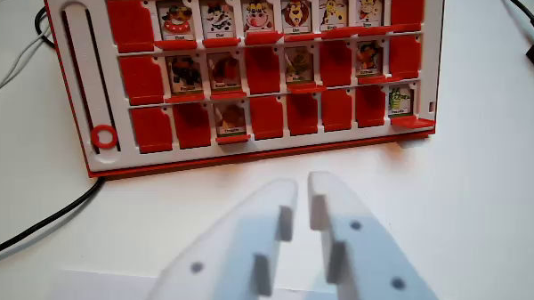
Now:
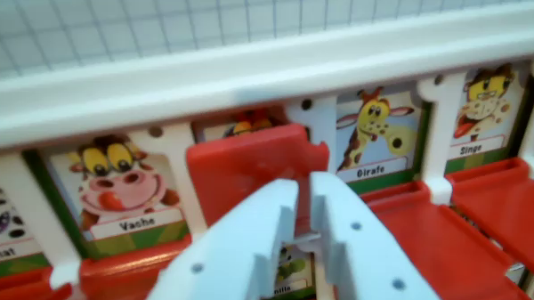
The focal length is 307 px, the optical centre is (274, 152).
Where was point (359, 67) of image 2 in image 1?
out of view
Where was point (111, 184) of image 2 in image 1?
[255, 16]
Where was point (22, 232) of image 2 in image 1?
[228, 28]
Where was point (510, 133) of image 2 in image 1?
[380, 20]
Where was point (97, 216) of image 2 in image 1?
[248, 27]
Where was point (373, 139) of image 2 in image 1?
[331, 14]
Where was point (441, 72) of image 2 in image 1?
out of view
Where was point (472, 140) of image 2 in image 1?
[366, 21]
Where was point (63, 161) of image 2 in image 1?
[245, 5]
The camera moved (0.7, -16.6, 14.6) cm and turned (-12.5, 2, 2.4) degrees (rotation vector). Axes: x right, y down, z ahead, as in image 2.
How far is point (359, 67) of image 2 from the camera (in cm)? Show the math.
In image 1: out of view, so can't triangulate
Estimated depth ~ 6.0 cm
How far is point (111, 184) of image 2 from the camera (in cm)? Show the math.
In image 1: (255, 16)
Lens distortion: small
Without the rotation = (255, 16) rotated by (12.5, -2, -2.4) degrees = (233, -74)
Shift in y = -74 - 184 = -258 px
Pixels from centre = -74 - 152 = -226 px
Depth = (focal length * move down - pixels from centre * move ahead) / shift = (307 * (-16.6) - (-226) * 14.6) / (-258) = (-5096.2 - (-3299.6)) / (-258) = -1796.6 / (-258) = 7.0 cm
